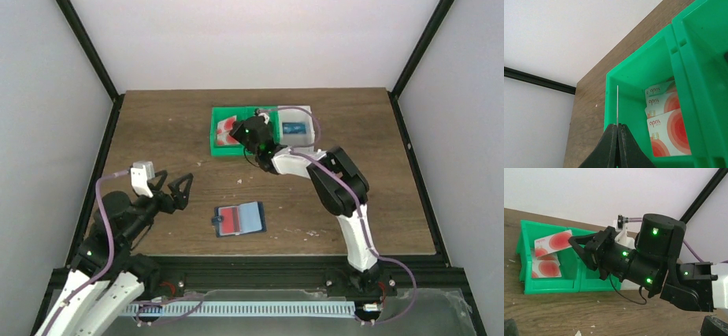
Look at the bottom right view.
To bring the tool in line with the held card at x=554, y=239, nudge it left.
